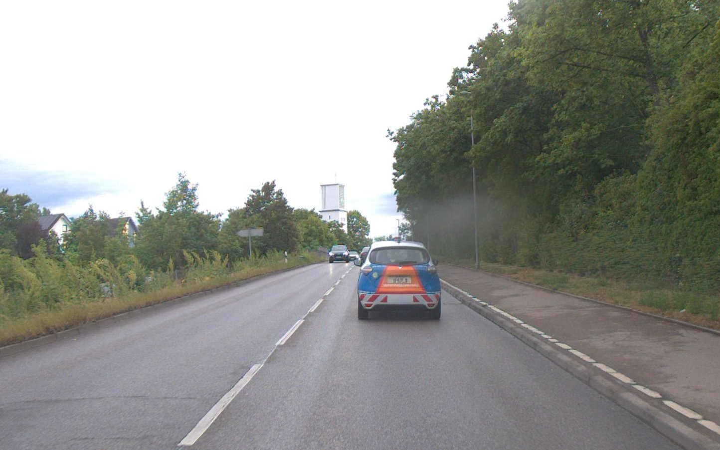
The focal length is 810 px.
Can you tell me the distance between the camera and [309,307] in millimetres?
19605

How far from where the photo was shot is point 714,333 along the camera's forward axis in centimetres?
1112

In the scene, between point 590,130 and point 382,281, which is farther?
point 590,130

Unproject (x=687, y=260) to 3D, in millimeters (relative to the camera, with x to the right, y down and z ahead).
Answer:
(7026, 731, 16979)

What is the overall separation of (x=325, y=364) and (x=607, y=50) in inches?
514

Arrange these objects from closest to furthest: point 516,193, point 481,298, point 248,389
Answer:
point 248,389
point 481,298
point 516,193

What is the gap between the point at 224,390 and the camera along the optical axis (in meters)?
8.44

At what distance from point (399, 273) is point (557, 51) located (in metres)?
7.72

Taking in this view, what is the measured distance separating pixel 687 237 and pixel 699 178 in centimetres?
152

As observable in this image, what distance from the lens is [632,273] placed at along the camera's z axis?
20783mm

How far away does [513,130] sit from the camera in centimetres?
2940

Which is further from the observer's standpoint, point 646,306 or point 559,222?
point 559,222

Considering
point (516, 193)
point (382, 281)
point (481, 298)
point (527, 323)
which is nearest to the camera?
point (527, 323)

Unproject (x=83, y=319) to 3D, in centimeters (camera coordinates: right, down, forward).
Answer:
(-505, 165, 1497)

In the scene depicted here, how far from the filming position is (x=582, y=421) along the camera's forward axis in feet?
22.5

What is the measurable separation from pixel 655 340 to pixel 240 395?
5916 mm

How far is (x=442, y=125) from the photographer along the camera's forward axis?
5153cm

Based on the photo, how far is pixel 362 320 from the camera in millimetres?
15857

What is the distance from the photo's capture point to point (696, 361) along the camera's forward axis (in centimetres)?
891

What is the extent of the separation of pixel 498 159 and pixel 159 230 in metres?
26.6

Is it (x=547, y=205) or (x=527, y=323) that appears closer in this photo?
(x=527, y=323)

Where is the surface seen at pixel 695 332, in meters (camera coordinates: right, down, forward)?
(4.78, 1.46, 11.26)

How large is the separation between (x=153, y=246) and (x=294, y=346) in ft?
140
